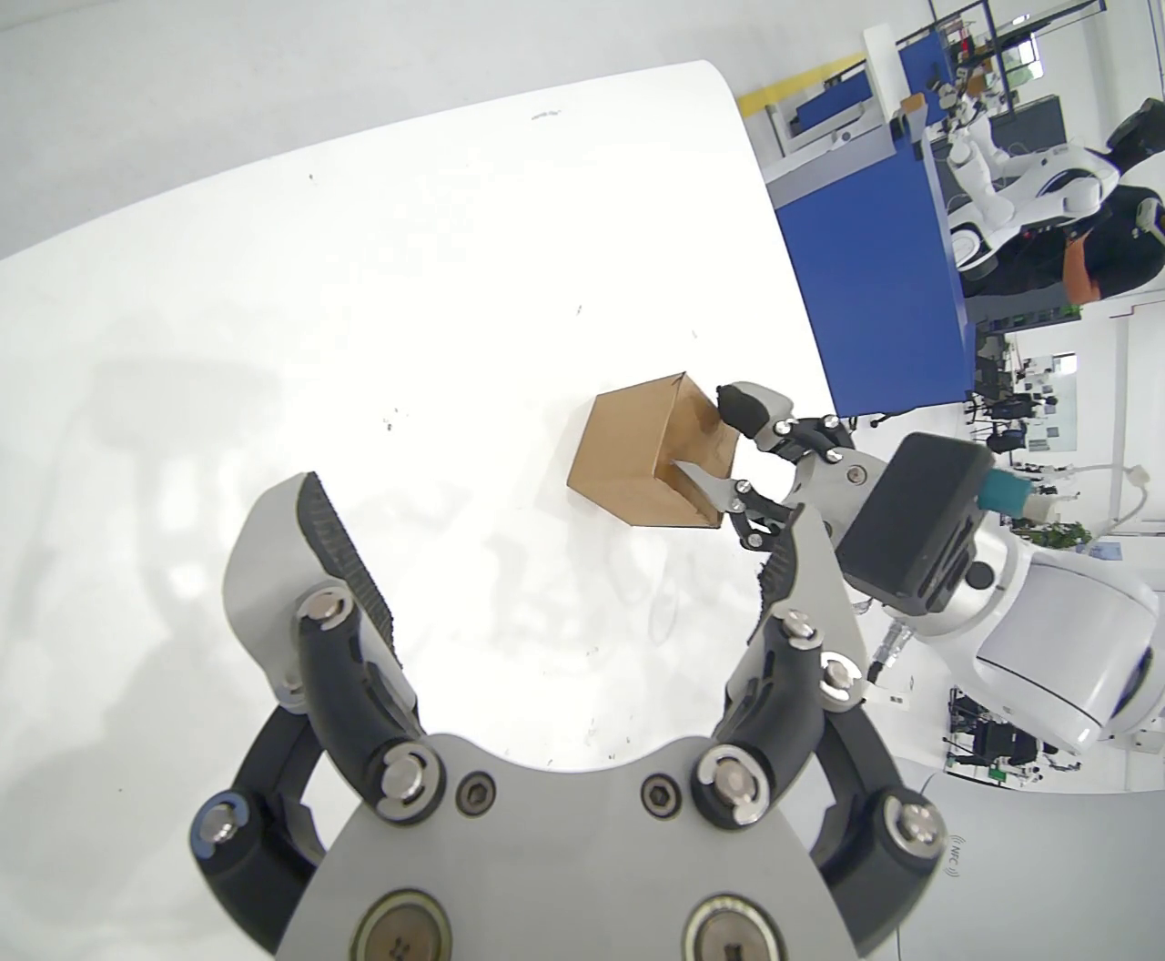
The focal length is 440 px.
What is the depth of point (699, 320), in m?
0.45
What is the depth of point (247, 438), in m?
0.19
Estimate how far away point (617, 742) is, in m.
0.35
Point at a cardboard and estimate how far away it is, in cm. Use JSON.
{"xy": [641, 429], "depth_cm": 28.6}
